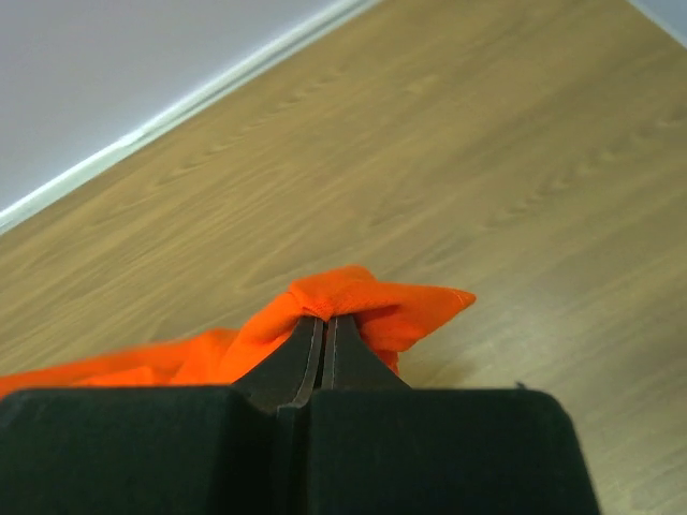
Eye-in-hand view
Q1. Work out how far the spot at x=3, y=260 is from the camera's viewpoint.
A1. Approx. 50.7 cm.

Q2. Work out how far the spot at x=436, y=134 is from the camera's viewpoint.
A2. Approx. 39.6 cm.

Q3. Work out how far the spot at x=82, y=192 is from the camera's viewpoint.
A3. Approx. 50.8 cm.

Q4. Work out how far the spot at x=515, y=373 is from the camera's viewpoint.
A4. Approx. 31.1 cm.

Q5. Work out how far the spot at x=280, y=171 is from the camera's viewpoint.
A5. Approx. 43.3 cm.

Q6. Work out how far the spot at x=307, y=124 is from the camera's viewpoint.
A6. Approx. 44.3 cm.

